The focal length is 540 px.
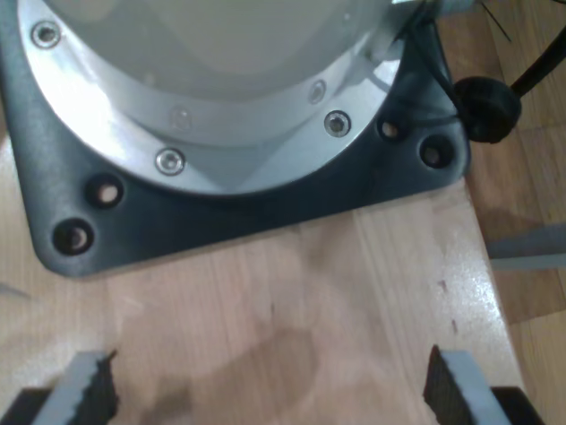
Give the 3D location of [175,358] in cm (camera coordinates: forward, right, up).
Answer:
(17.6, -3.4, -4.7)

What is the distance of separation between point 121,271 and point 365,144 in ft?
0.289

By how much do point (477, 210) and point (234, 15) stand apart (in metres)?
1.016

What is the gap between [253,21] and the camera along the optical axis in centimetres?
7.1

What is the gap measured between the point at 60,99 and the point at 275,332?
9.8cm

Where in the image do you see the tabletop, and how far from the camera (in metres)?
[292, 302], 0.182 metres

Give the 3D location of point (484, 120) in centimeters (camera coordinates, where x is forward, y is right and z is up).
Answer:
(19.2, 7.0, 3.2)

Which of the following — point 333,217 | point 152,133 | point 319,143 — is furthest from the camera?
point 333,217

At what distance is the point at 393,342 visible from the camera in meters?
0.184

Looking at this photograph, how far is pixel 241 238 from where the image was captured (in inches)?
7.18

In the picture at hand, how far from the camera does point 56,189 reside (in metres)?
0.172

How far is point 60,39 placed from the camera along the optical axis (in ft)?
0.311

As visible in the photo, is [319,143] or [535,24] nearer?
[319,143]

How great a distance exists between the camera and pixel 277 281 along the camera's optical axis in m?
0.182

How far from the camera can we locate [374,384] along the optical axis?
182mm

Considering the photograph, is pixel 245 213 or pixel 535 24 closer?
pixel 245 213

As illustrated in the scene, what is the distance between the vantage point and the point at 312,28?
7.7 centimetres

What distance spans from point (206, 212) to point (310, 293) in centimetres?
4.6
